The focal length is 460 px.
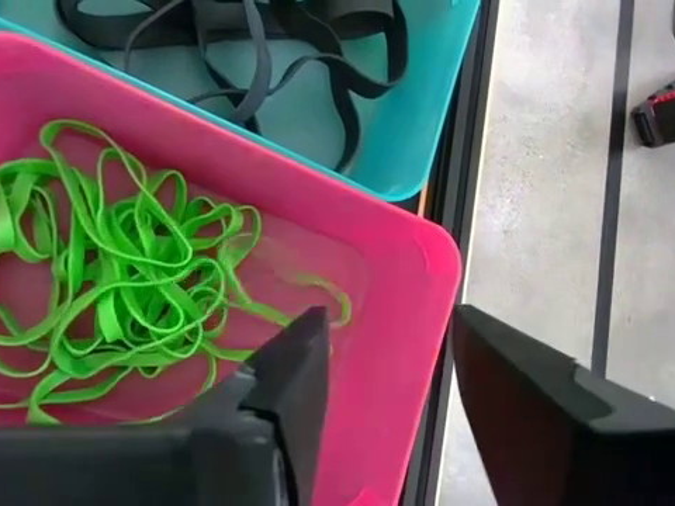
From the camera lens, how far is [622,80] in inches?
60.07

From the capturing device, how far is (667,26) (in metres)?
1.63

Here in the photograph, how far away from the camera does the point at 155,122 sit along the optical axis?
0.525ft

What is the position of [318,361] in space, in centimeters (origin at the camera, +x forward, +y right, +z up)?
(8.8, -0.4, -2.1)

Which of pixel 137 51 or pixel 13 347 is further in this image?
pixel 137 51

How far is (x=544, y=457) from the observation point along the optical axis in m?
0.07

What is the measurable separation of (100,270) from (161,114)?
7.2cm

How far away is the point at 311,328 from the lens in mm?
92

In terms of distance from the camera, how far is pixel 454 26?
20.9 centimetres

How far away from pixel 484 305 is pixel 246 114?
117.7cm

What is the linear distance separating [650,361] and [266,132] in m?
1.77

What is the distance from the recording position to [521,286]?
1.32 m

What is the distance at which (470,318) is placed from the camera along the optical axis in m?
0.09

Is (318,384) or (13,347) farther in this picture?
(13,347)

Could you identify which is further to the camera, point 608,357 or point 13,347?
point 608,357

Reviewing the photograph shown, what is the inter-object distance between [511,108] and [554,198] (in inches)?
11.95

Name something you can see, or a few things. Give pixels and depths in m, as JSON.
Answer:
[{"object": "pink plastic tub", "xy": [412, 283], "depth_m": 0.208}]

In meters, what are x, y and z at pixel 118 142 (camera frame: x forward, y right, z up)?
(0.188, -0.090, 0.045)
